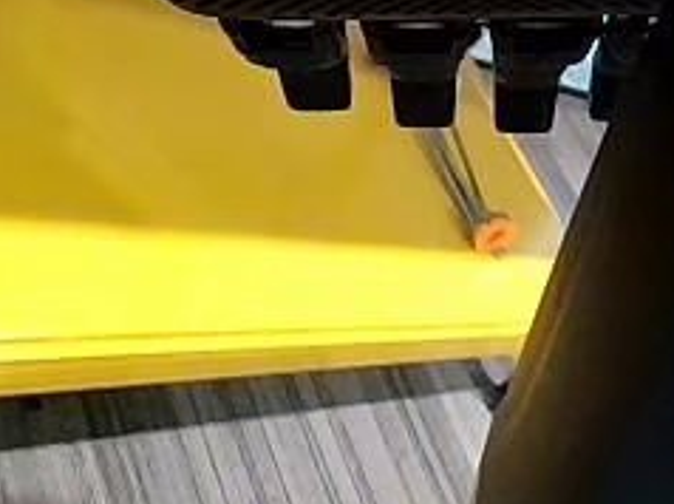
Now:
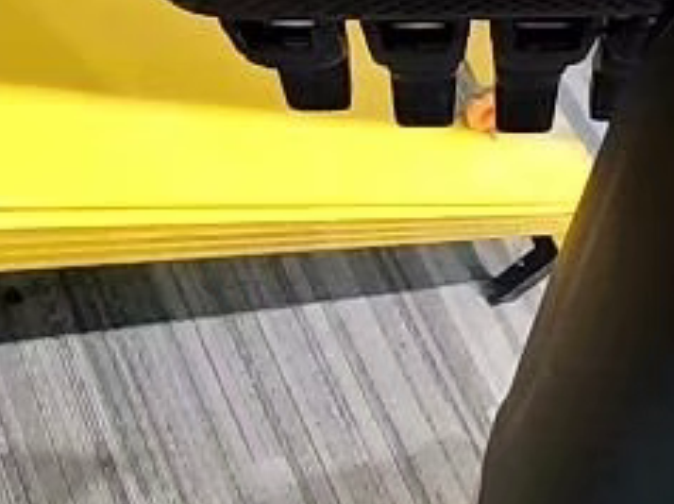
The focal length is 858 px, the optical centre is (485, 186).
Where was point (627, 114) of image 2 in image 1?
on the gripper
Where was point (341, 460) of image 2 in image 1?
out of view
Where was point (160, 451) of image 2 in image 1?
out of view
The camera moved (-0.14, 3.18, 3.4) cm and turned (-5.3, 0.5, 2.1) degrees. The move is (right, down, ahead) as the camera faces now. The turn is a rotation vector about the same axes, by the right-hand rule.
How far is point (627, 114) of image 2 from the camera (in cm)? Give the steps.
In image 1: it moves with the camera, so can't triangulate
Estimated depth ≈ 7.7 cm
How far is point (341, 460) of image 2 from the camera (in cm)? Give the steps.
In image 1: out of view, so can't triangulate
Estimated depth ≈ 75.7 cm
